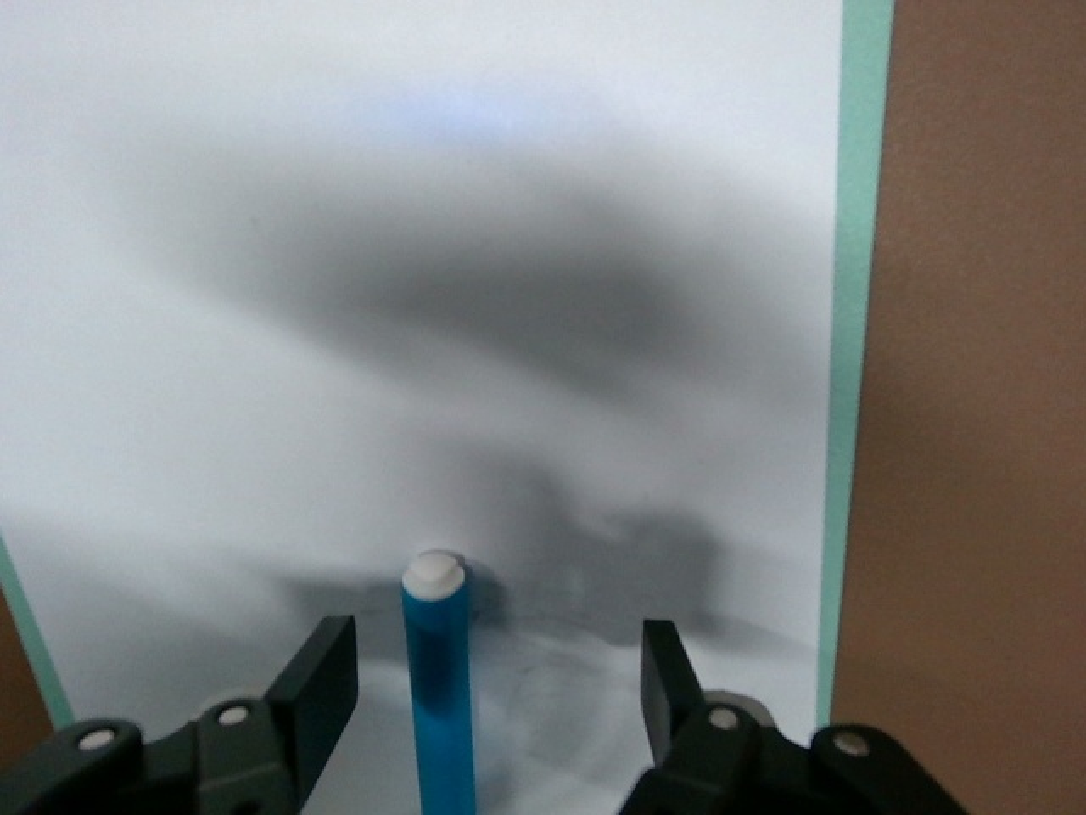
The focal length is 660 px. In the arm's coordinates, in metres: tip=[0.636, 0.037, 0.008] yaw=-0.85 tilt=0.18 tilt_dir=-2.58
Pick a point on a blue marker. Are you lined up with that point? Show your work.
Blue marker: at (436, 680)
Spot straight below the gripper: (507, 625)
Offset right in the image ≈ -0.017 m
Offset up in the image ≈ -0.007 m
Image right, in the arm's axes = (cos(yaw), sin(yaw)) = (cos(-0.85), sin(-0.85)) = (0.660, -0.751)
Image up, in the arm's axes = (-sin(yaw), cos(yaw)) = (0.751, 0.660)
Move = offset right × image right + offset up × image up = -0.017 × (0.660, -0.751) + (-0.007) × (0.751, 0.660) = (-0.016, 0.008) m
Goal = tip + move = (0.636, 0.037) + (-0.016, 0.008) = (0.620, 0.045) m
Distance to move = √((-0.016)² + 0.008²) = 0.018 m
Lined up (within 0.02 m)? 0.018 < 0.02, so yes
